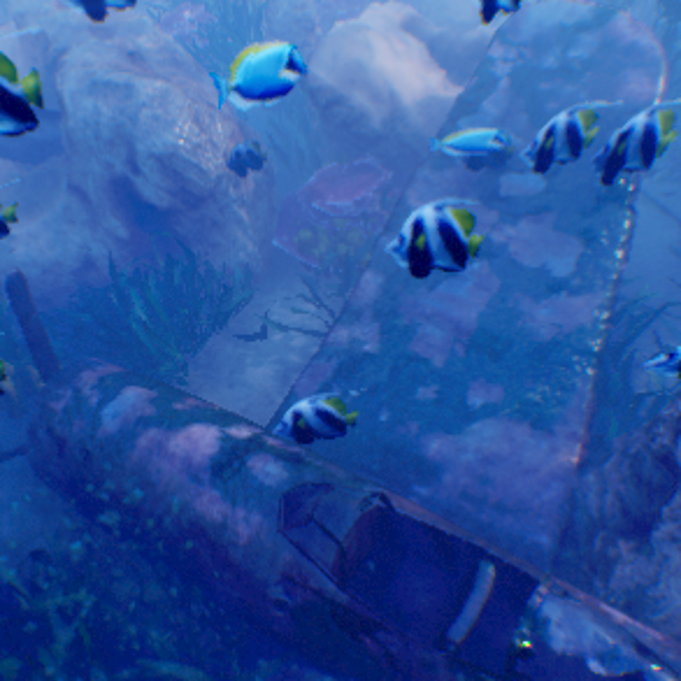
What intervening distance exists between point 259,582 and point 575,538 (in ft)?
8.54

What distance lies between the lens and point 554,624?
4207 millimetres

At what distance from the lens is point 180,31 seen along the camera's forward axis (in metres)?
13.3

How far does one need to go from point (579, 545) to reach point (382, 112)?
5738mm

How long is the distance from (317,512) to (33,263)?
593cm

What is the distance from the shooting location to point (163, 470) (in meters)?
5.72

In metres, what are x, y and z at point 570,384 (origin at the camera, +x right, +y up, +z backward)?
(1.93, -0.39, -6.88)

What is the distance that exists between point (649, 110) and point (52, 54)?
8.93 m

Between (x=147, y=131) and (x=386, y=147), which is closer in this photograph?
(x=147, y=131)

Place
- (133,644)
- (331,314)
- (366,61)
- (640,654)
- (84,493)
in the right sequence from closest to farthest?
(640,654) → (133,644) → (84,493) → (331,314) → (366,61)

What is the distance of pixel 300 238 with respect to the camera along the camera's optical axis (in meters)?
9.20

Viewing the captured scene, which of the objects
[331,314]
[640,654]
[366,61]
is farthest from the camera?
[366,61]

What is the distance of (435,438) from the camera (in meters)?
6.83

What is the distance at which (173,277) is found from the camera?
8778 millimetres

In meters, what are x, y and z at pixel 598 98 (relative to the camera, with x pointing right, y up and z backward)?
(2.54, 2.45, -8.14)

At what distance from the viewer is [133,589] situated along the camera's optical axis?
6.05 m

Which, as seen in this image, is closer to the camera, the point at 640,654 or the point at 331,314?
the point at 640,654

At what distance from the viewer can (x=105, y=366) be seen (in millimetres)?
6948

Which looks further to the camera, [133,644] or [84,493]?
[84,493]

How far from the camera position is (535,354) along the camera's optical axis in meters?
7.07

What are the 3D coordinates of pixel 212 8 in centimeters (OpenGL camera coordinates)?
(-262, 663, -1474)

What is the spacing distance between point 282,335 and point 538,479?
3.34 meters

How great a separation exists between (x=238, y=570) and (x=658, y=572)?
2825mm
